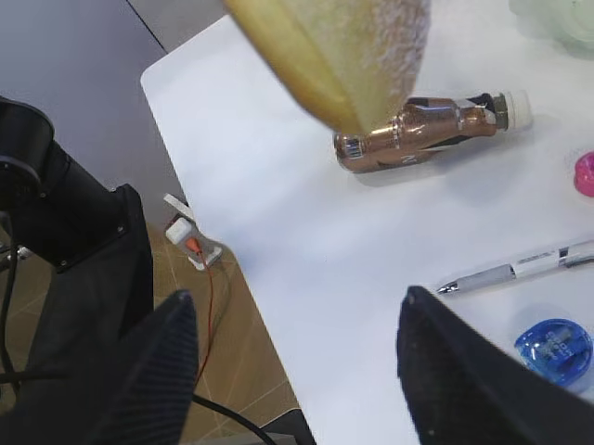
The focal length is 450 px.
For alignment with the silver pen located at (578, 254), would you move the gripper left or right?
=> right
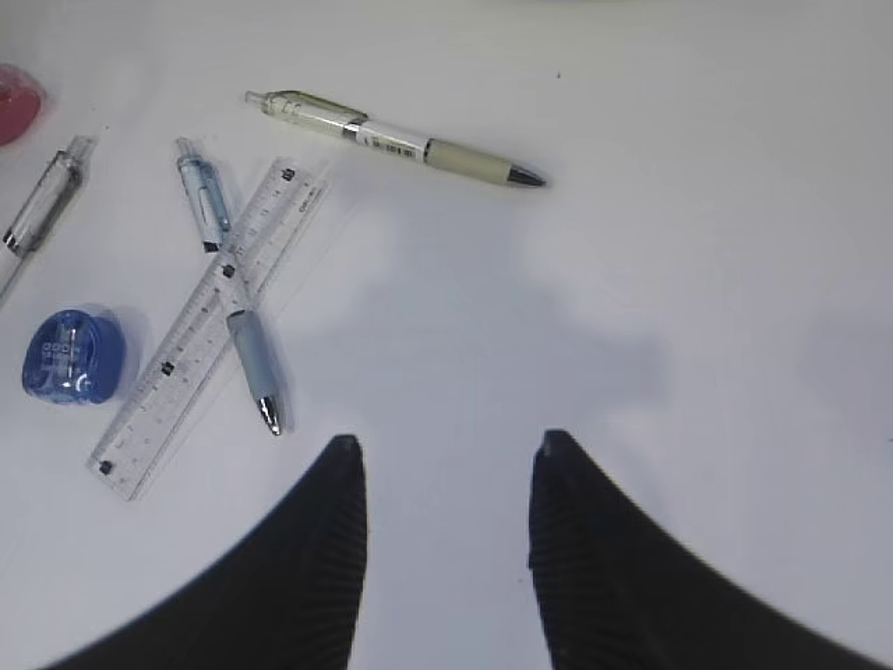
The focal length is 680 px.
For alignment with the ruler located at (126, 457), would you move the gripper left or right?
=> left
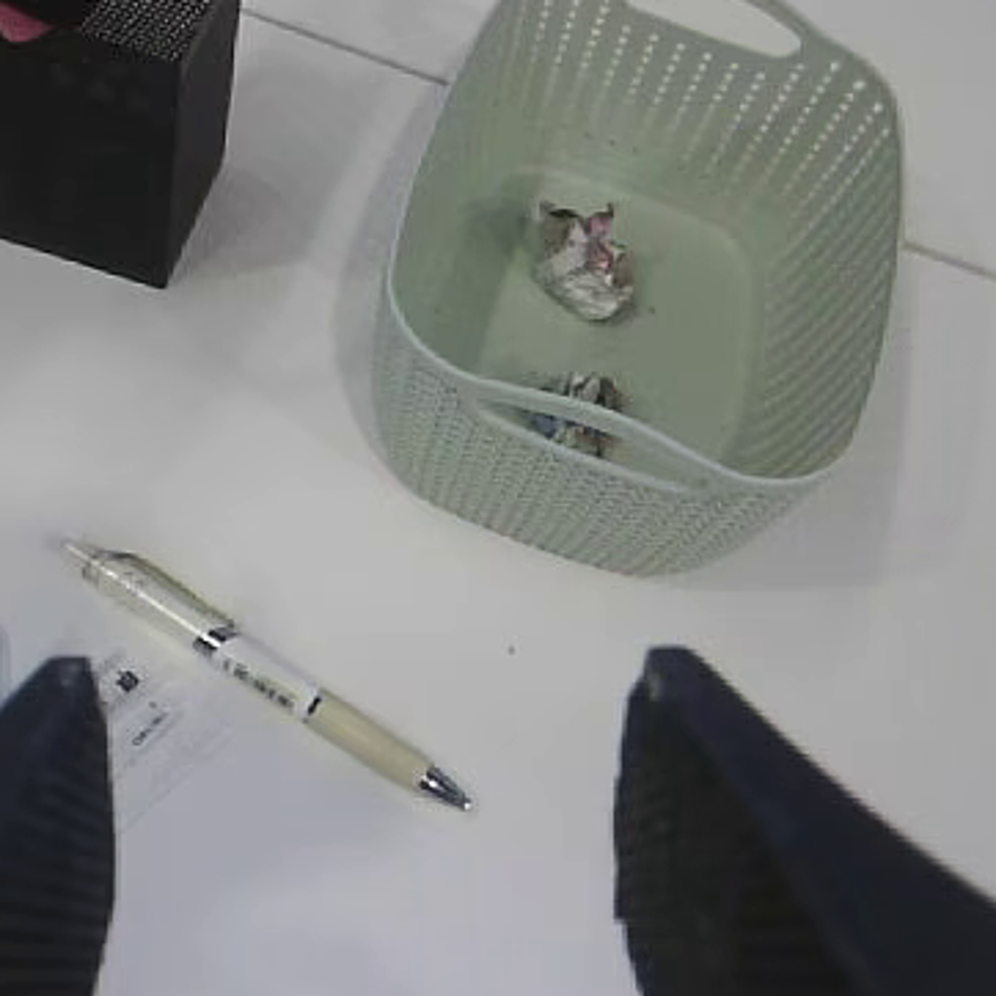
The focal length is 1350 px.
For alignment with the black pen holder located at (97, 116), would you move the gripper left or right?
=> left
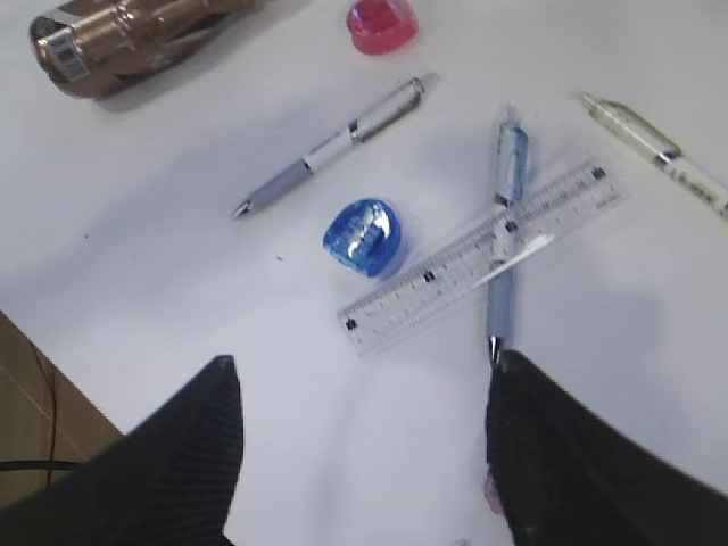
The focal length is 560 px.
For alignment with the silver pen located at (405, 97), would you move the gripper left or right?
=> right
